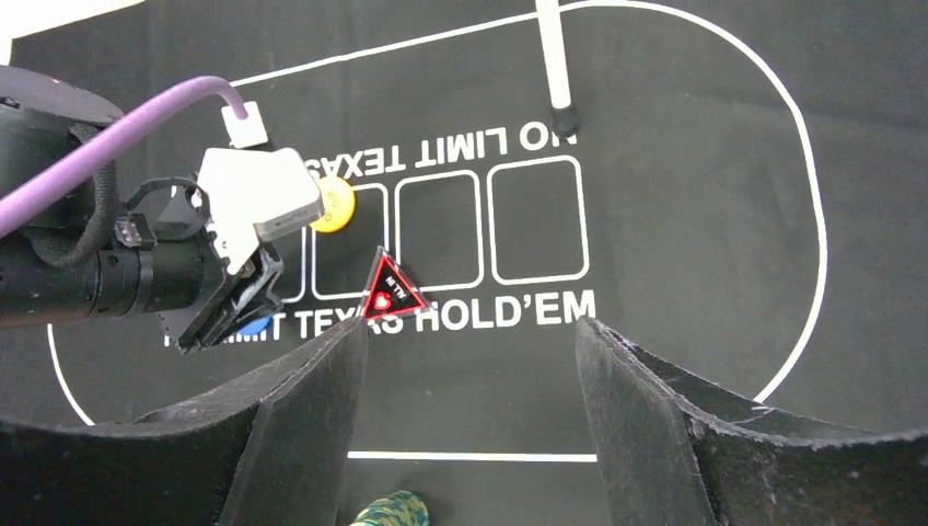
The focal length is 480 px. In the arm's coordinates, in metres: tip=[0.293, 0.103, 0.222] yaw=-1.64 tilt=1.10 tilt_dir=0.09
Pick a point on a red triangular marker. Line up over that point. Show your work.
Red triangular marker: pixel (394, 298)
Spot straight below the gripper: (555, 377)
Offset right in the image: about -0.121 m
Offset up in the image: about 0.063 m
Image right, in the arm's axes = (cos(yaw), sin(yaw)) = (cos(-1.64), sin(-1.64)) = (-0.069, -0.998)
Image up, in the arm's axes = (-sin(yaw), cos(yaw)) = (0.998, -0.069)
Move = offset right * image right + offset up * image up = -0.121 * (-0.069, -0.998) + 0.063 * (0.998, -0.069) = (0.071, 0.116) m
Goal = tip + move = (0.293, 0.103) + (0.071, 0.116) = (0.364, 0.219) m
Length of the move = sqrt(0.071^2 + 0.116^2) = 0.136 m
Already lined up (within 0.02 m)? 0.136 >= 0.02, so no
